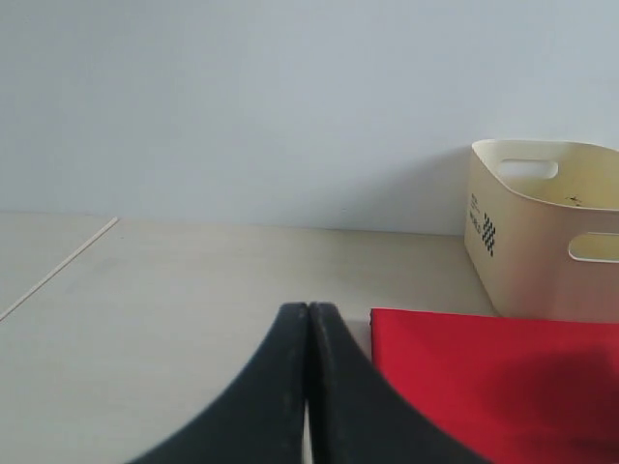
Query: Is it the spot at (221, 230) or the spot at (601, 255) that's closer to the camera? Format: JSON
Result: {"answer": "spot at (601, 255)"}
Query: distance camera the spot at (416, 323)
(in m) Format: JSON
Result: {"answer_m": 0.447}
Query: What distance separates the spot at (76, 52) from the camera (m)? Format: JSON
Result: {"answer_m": 0.601}
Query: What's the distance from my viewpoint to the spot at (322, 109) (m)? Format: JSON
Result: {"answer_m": 0.608}
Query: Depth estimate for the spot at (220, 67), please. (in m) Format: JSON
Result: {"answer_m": 0.595}
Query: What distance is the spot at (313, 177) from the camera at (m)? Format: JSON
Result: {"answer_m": 0.649}
